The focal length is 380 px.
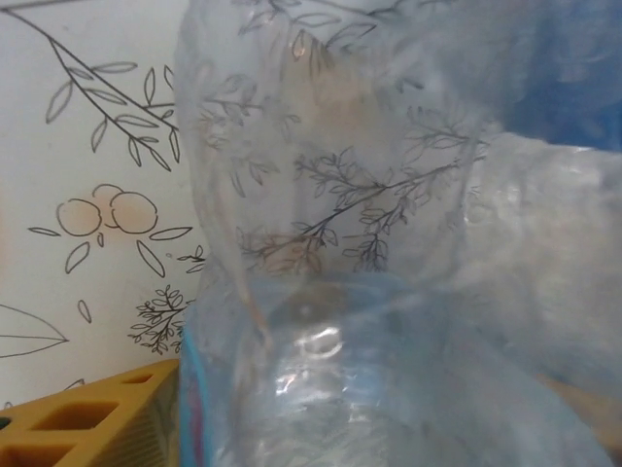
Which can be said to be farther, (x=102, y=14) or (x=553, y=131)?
(x=553, y=131)

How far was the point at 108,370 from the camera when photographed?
0.295 feet

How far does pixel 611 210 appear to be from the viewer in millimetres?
88

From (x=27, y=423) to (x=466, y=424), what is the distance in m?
0.081

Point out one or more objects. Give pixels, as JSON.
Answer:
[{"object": "clear bottle", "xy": [370, 292]}]

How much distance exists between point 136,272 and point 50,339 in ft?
0.082

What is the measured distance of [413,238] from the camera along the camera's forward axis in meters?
0.094

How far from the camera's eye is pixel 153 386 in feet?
0.248

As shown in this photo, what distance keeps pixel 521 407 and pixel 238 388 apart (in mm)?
61

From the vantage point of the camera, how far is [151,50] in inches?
2.74

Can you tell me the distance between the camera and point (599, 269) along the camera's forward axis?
9.3 centimetres

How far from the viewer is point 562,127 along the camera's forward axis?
0.087 metres

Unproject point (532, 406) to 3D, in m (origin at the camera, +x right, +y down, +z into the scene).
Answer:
(0.042, 0.032, 0.070)

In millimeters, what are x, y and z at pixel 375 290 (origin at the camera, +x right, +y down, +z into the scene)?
(17, 14, 93)

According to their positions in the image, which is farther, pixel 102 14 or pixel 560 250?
pixel 560 250

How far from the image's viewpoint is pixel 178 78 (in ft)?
0.237

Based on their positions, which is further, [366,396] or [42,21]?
[366,396]

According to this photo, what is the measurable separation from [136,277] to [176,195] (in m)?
0.021
